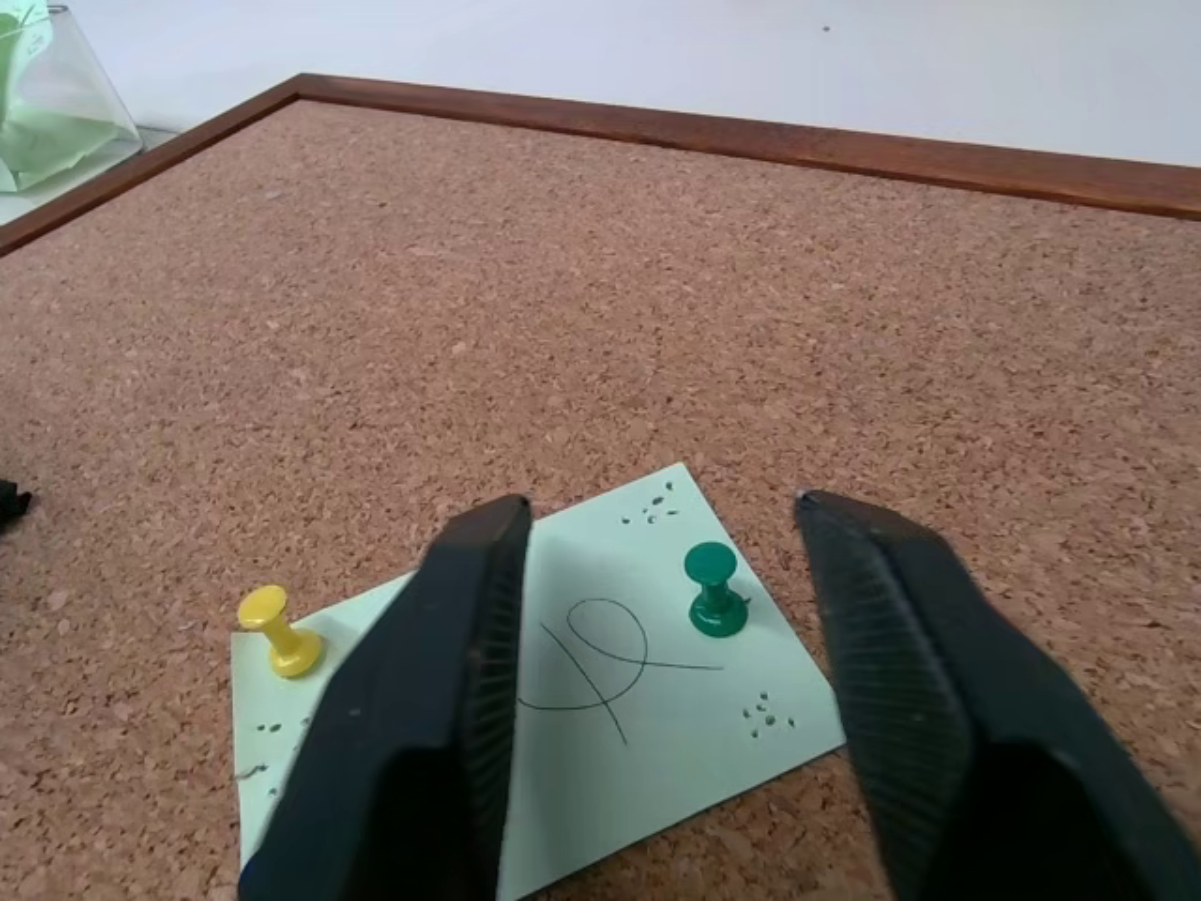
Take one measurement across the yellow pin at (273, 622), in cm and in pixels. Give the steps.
Real size ~ 1.4 cm
Endpoints: (250, 592), (310, 671)
Apparent size = sqrt((310 - 250)**2 + (671 - 592)**2) = 99 px
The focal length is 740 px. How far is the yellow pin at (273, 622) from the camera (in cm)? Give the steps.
Depth = focal length * real size / apparent size = 740 * 1.4 / 99 = 10.5 cm
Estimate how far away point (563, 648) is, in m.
0.102
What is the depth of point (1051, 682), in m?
0.062
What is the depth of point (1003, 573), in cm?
9.9
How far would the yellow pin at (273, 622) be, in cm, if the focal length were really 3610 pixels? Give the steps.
Depth = focal length * real size / apparent size = 3610 * 1.4 / 99 = 51.1 cm
